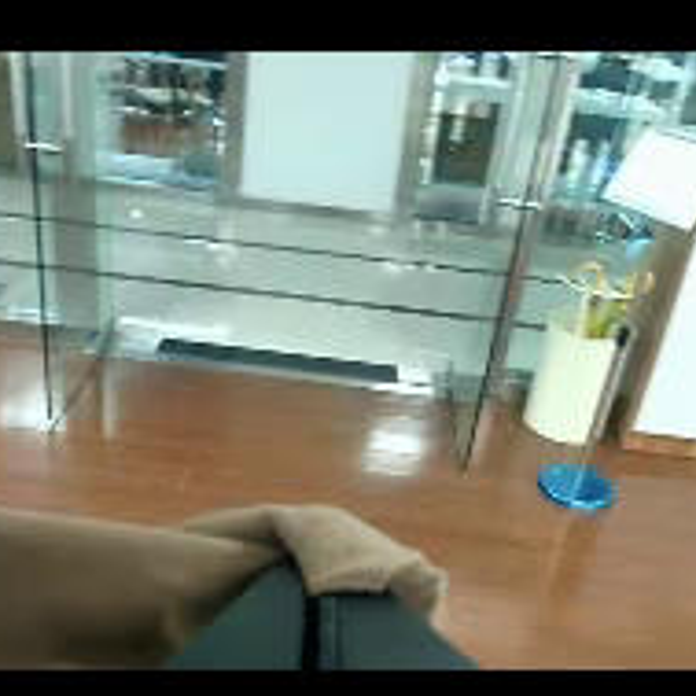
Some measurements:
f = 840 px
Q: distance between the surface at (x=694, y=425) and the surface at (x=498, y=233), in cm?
Straight line: 43.3 centimetres.
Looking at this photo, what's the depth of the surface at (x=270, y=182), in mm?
Depth: 1384 millimetres.
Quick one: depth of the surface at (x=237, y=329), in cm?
150.1 centimetres from the camera.
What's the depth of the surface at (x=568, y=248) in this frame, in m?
1.359 metres or so.
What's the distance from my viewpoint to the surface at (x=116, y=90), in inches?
Its depth is about 52.2 inches.
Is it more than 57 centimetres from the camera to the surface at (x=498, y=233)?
yes
